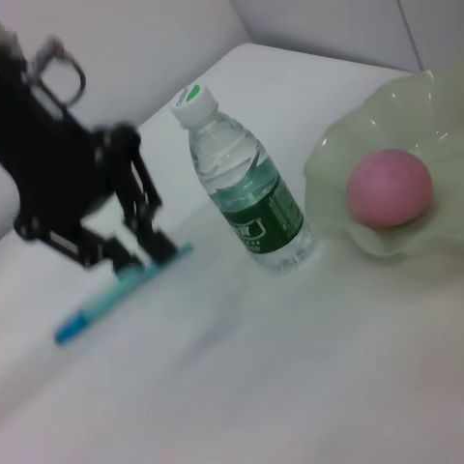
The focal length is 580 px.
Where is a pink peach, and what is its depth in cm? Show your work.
Position in the image: (388, 188)
Edges: (347, 195), (431, 183)
Size in the image = sqrt((431 - 347)^2 + (195 - 183)^2) = 85 px
True size: about 6.4 cm
Depth = focal length * true size / size in the image = 580 * 6.4 / 85 = 43.7 cm
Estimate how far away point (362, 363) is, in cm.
41.0
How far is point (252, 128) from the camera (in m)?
0.719
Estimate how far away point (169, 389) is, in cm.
48.3
